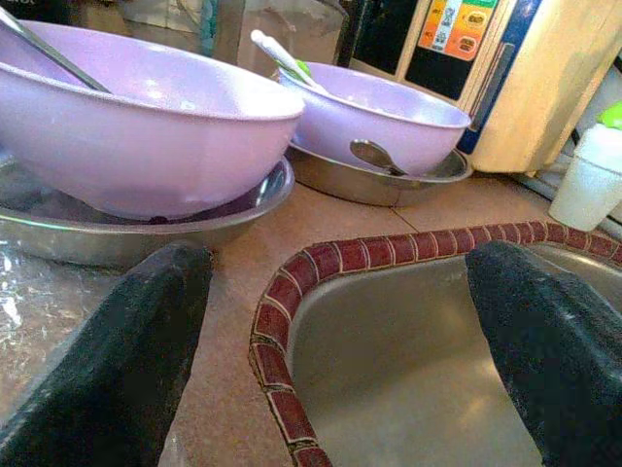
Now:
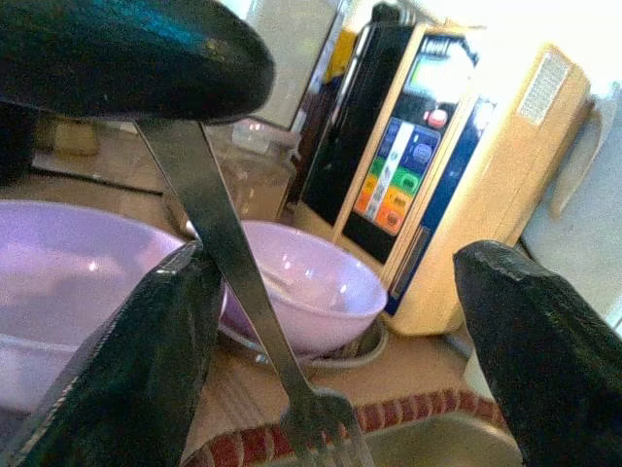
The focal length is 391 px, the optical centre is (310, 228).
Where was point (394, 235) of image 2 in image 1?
[470, 61]
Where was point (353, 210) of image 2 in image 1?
[417, 48]
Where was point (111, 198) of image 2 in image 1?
hidden
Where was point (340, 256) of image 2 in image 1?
[410, 92]
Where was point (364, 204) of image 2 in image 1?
[431, 37]
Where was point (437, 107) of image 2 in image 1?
out of view
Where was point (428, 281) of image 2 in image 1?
[511, 107]
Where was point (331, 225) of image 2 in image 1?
[392, 72]
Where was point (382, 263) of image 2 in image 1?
[455, 98]
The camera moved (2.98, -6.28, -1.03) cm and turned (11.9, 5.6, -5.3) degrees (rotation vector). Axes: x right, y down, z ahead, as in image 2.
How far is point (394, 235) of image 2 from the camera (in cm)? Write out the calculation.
In image 1: (470, 61)
Lens distortion: small
Corrected for the turn = (470, 61) rotated by (-11.9, -5.6, 5.3) degrees = (429, 166)
Shift in y = 166 − 235 = -69 px
Pixels from centre = 166 − 228 = -62 px
Depth = (focal length × move down − pixels from centre × move ahead) / shift = (391 × (-6.28) − (-62) × (-1.03)) / (-69) = (-2455.48 − 63.86) / (-69) = -2519.34 / (-69) = 36.5 cm
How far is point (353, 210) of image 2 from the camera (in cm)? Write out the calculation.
In image 1: (417, 48)
Lens distortion: small
Corrected for the turn = (417, 48) rotated by (-11.9, -5.6, 5.3) degrees = (382, 150)
Shift in y = 150 − 210 = -60 px
Pixels from centre = 150 − 228 = -78 px
Depth = (focal length × move down − pixels from centre × move ahead) / shift = (391 × (-6.28) − (-78) × (-1.03)) / (-60) = (-2455.48 − 80.34) / (-60) = -2535.82 / (-60) = 42.3 cm
